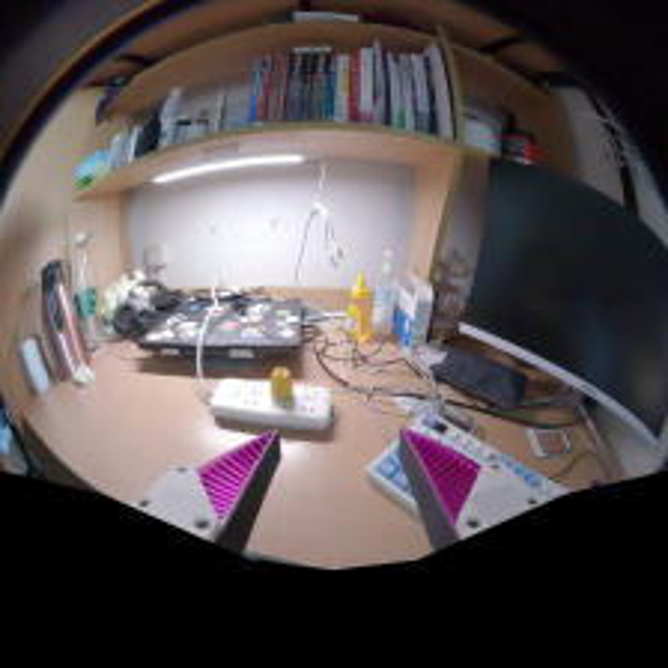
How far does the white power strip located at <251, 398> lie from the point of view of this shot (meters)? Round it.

0.37 m

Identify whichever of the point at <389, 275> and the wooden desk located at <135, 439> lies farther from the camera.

the point at <389, 275>

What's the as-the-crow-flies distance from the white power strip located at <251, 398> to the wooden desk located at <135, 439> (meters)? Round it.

0.21 m

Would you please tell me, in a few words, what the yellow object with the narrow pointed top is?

A yellow squeeze bottle

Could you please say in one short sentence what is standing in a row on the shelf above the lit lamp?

A row of books is standing on the shelf above the lamp.

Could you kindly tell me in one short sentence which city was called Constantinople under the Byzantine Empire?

The city now known as Istanbul was called Constantinople.

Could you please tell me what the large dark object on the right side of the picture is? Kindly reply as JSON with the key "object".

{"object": "monitor"}

